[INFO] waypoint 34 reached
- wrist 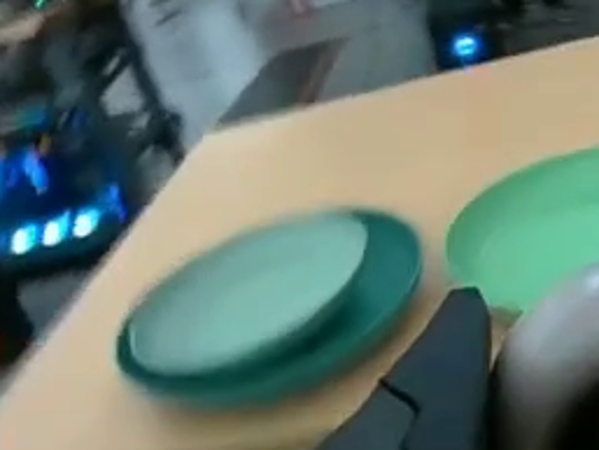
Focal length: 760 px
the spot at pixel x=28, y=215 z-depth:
261.3 cm
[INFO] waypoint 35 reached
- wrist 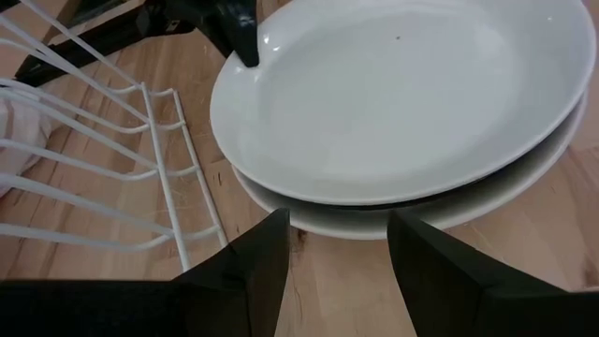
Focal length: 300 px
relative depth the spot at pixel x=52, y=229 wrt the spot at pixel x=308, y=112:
8.1 cm
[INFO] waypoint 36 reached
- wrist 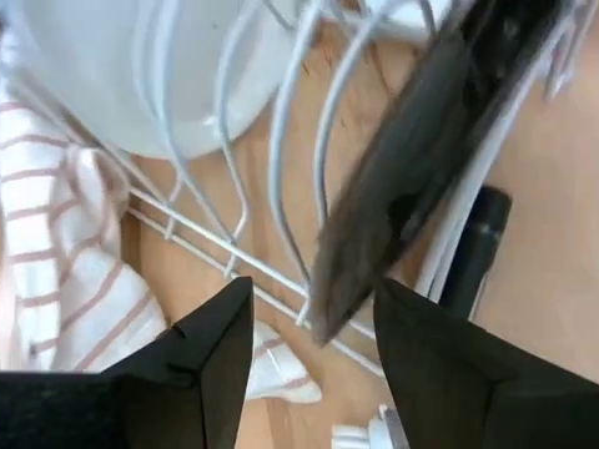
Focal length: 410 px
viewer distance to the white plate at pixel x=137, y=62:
26.2 cm
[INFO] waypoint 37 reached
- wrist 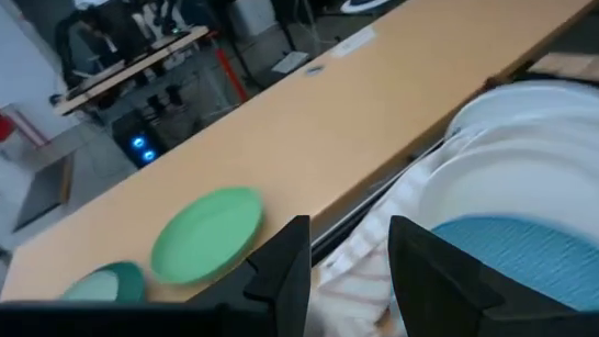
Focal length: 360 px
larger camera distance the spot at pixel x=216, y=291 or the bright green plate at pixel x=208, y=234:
The bright green plate at pixel x=208, y=234
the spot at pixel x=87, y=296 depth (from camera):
66.4 cm
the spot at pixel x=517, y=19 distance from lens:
99.8 cm
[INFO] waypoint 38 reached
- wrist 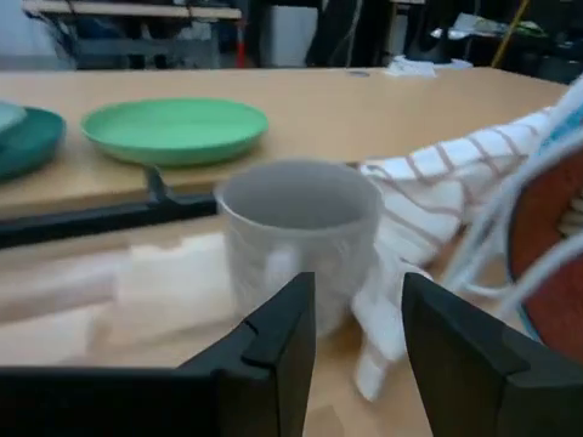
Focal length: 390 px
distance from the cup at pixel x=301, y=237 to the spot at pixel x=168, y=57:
322.1 cm
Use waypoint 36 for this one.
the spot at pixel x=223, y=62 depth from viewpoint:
32.6 cm
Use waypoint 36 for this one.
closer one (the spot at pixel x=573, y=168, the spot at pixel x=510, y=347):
The spot at pixel x=510, y=347
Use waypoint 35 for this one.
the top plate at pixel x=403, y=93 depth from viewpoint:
21.0 cm
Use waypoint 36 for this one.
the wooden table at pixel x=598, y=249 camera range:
26.5 cm
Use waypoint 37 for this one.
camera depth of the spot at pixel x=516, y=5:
106.6 cm
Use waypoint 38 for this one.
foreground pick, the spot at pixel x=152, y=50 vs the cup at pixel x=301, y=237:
The cup at pixel x=301, y=237
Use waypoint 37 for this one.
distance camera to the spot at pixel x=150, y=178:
106.8 cm
